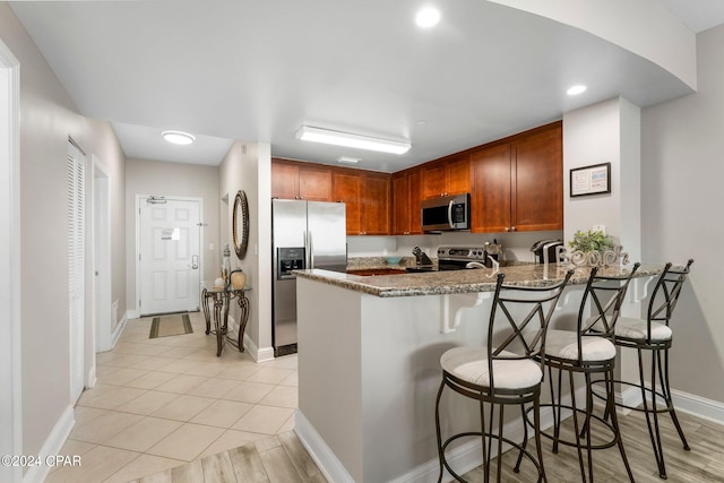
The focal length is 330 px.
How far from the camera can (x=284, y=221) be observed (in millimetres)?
3793

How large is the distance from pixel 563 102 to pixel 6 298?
358cm

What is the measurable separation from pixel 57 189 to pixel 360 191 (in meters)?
3.27

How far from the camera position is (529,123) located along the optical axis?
3.02 meters

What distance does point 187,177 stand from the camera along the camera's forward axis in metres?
5.97

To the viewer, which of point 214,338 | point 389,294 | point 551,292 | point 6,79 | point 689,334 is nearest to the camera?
point 389,294

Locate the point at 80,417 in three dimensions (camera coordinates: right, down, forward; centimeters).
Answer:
(-208, 130, 245)

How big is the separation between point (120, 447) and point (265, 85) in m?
2.53

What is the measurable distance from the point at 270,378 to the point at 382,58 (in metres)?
2.87

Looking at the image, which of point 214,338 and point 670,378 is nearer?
point 670,378

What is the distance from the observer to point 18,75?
1.58 meters

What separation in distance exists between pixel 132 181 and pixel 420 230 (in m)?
4.87

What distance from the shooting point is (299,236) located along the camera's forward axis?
389 cm

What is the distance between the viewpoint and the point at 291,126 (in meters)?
3.05

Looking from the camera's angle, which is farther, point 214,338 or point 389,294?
point 214,338

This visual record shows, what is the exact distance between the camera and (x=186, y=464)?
1.93 meters

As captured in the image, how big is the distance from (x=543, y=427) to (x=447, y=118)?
2449 millimetres

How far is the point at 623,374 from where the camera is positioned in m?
2.58

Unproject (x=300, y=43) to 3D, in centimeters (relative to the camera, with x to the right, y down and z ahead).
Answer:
(-33, -106, 178)

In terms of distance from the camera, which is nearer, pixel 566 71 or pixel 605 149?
pixel 566 71

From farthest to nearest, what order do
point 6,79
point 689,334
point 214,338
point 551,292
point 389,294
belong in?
1. point 214,338
2. point 689,334
3. point 551,292
4. point 6,79
5. point 389,294

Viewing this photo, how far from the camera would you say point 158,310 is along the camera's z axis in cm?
582

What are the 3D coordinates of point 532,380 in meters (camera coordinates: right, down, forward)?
(0.69, 0.57, 1.35)
